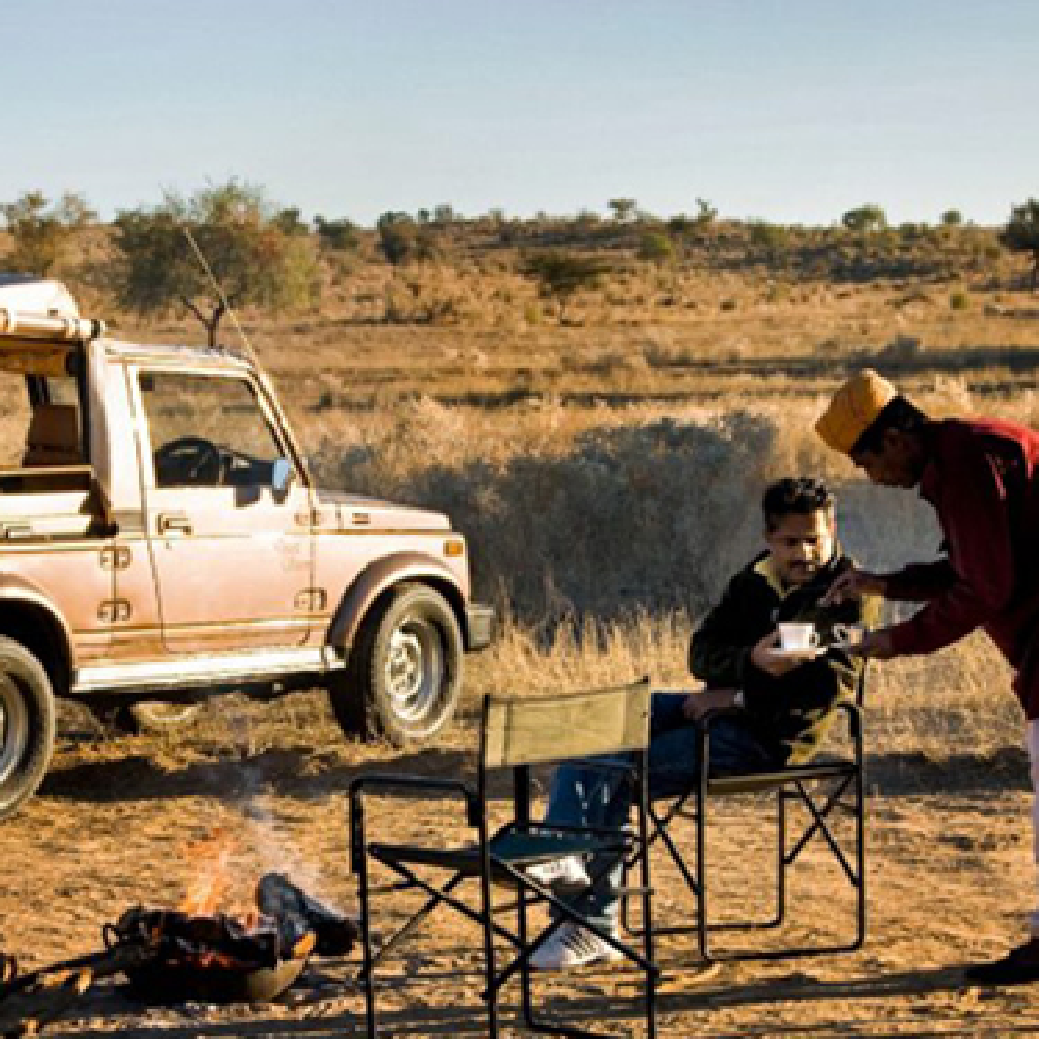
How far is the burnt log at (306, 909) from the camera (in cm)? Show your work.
Edges: (255, 886), (352, 951)
Real size ≈ 35.6 cm
Size in the image = √((352 − 255)² + (951 − 886)²) = 117 px
Focal length ≈ 2340 px
Distance from the camera = focal length × real size / size in the image = 2340 × 35.6 / 117 = 712.0 cm
